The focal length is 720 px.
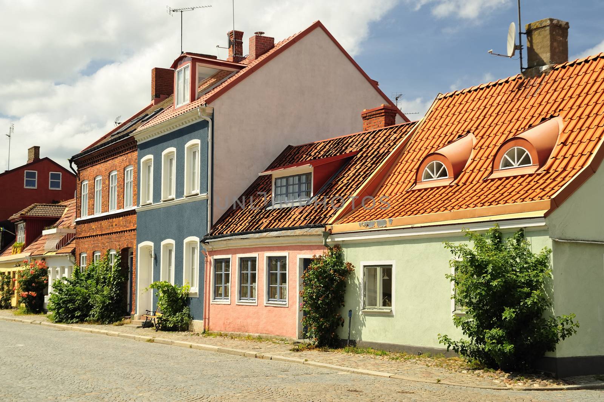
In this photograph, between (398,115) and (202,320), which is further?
(398,115)

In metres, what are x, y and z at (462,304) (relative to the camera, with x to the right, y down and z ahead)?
(3.11, 2.01, 13.92)

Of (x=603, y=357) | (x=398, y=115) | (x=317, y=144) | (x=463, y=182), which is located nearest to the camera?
(x=603, y=357)

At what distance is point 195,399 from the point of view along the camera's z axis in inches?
420

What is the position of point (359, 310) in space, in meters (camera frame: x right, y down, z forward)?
(1.41, 2.67, 17.52)

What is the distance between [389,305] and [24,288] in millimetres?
25128

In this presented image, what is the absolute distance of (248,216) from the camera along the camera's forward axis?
22594 millimetres

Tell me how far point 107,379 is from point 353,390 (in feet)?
14.7

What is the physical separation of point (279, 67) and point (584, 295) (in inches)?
575

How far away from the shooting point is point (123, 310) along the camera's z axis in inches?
1139

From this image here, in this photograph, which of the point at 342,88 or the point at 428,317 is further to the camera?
the point at 342,88

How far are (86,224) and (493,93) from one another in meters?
21.0

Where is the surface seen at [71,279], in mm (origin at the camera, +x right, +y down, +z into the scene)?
(-9825, 3342, 30562)

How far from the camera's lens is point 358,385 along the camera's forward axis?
39.8ft

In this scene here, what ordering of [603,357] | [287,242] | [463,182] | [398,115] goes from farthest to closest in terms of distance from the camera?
1. [398,115]
2. [287,242]
3. [463,182]
4. [603,357]

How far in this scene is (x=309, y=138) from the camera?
85.2 ft

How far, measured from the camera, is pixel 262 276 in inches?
825

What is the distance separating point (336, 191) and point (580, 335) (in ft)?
27.9

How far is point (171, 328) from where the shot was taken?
24531 millimetres

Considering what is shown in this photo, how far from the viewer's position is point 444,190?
16844 mm

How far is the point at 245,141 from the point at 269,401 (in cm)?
1479

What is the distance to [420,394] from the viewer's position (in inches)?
444

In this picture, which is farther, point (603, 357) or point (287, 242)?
point (287, 242)
